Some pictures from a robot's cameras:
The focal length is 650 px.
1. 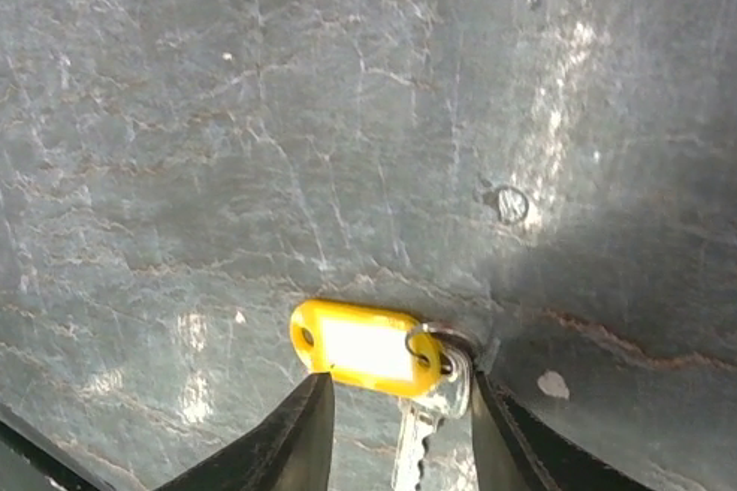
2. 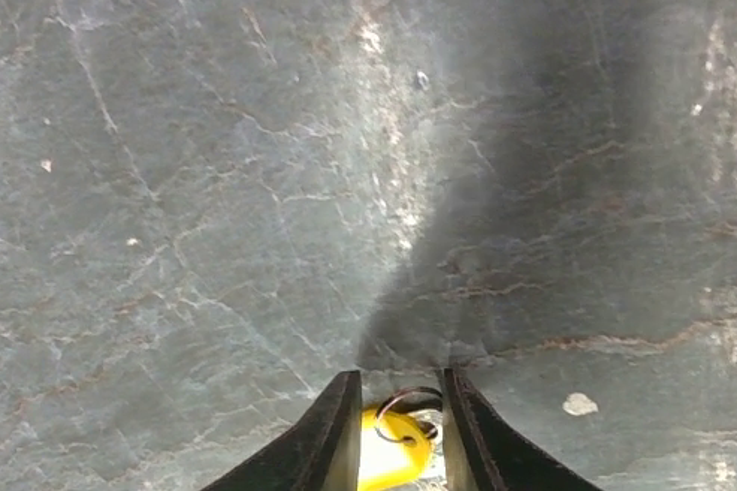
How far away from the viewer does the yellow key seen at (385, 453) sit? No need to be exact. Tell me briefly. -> Maybe 16 centimetres.
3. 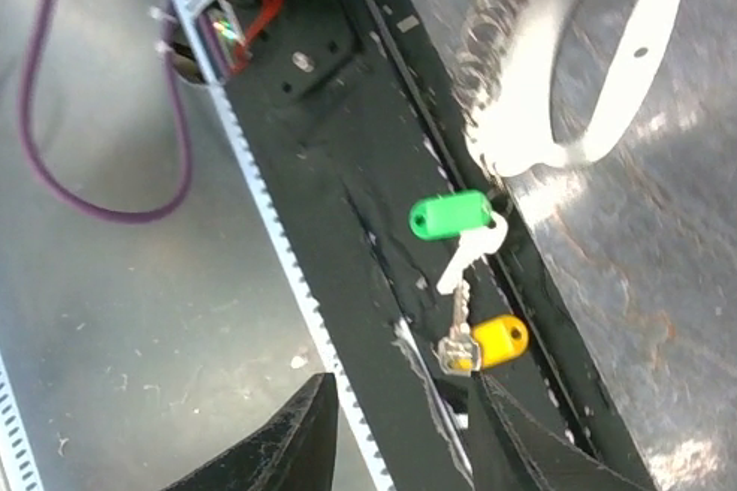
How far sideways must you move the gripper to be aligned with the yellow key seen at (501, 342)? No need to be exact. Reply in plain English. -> Roughly 5 centimetres to the right for the yellow key seen at (501, 342).
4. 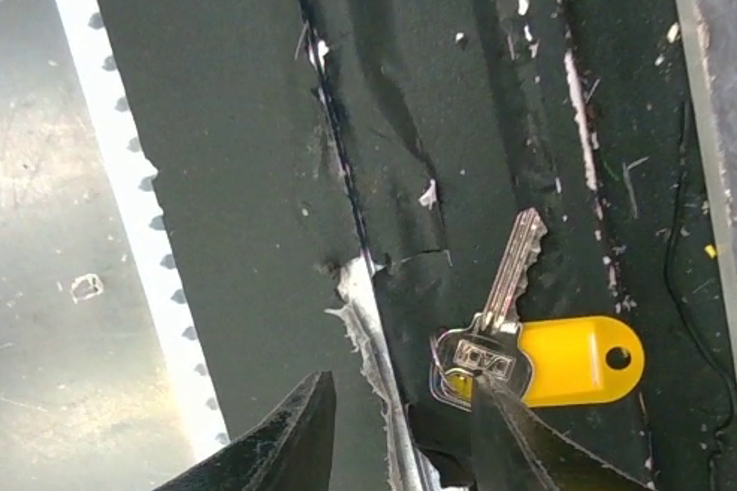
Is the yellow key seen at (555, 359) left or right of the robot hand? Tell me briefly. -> Hmm, right.
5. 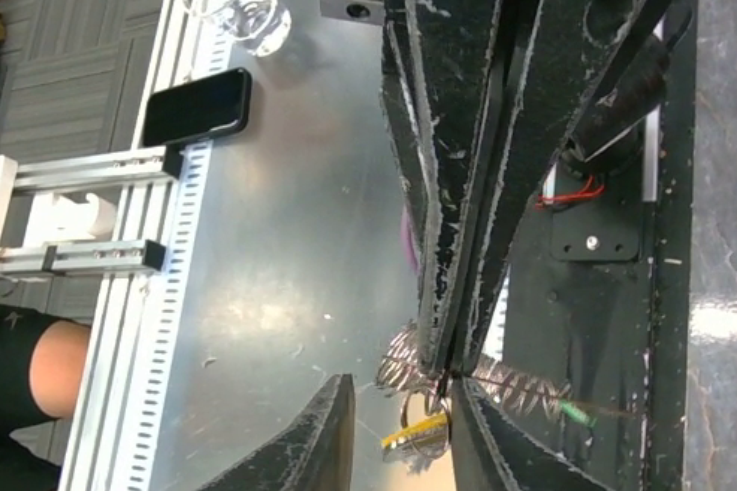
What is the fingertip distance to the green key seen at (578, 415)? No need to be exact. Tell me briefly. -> Something like 38 centimetres.
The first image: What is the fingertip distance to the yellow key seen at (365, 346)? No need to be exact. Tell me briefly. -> 2 centimetres, roughly.
